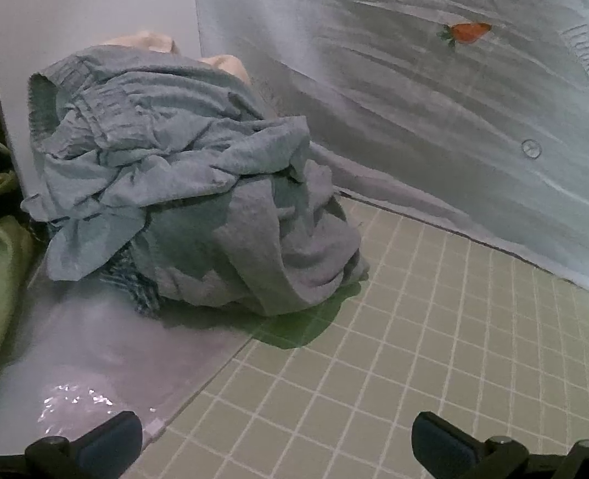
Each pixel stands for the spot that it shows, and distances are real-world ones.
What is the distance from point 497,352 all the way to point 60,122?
59.4 cm

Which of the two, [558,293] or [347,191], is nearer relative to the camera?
[558,293]

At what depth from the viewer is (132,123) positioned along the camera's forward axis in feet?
1.310

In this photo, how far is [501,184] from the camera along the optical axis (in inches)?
20.80

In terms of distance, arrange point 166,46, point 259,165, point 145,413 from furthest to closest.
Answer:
point 166,46 → point 259,165 → point 145,413

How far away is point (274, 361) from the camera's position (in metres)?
0.365

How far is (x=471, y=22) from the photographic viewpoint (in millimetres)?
429

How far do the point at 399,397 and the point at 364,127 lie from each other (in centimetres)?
41.4

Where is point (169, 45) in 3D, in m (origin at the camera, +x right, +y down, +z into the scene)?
(-0.179, -0.299, 0.545)

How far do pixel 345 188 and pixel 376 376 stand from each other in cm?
38.3

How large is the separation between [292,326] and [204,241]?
0.400 ft

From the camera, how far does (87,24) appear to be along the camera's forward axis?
44.9 centimetres

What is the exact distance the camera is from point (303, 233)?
1.388 feet

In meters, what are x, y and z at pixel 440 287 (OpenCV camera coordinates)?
(0.181, 0.055, 0.483)

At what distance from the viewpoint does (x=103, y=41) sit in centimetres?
48.3

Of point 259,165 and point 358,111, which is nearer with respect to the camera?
point 259,165

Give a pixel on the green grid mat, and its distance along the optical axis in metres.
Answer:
(387, 358), 0.379 metres

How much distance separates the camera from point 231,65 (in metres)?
0.542
